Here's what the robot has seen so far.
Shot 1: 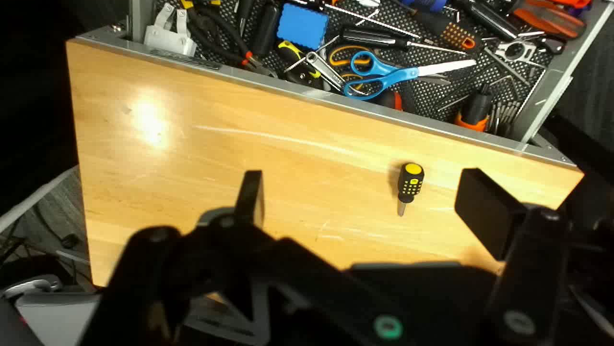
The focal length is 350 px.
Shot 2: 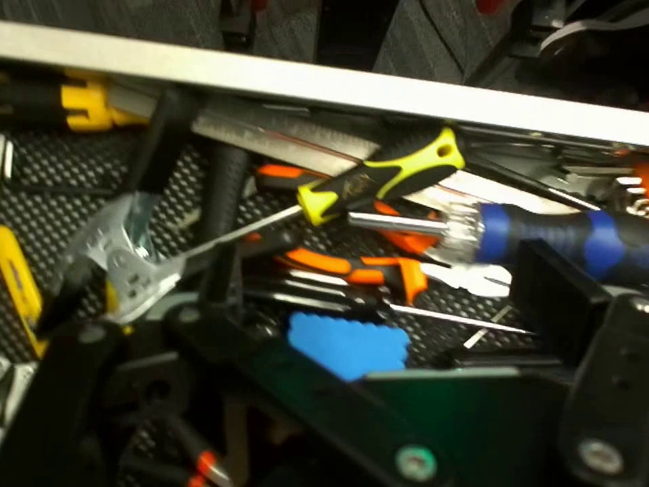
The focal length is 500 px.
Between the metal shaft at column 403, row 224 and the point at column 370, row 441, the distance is 18.9 cm.
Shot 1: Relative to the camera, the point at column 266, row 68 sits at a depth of 57.1 cm.
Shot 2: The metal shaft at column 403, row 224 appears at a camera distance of 25.0 cm.
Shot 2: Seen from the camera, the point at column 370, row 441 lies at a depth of 6.8 cm.
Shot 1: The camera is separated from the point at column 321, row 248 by 61.3 cm.
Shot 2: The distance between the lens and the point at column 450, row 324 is 28.1 cm.
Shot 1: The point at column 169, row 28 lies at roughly 52.6 cm from the camera.
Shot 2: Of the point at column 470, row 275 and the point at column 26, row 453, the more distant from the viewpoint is the point at column 470, row 275.
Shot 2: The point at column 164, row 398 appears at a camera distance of 10.0 cm.
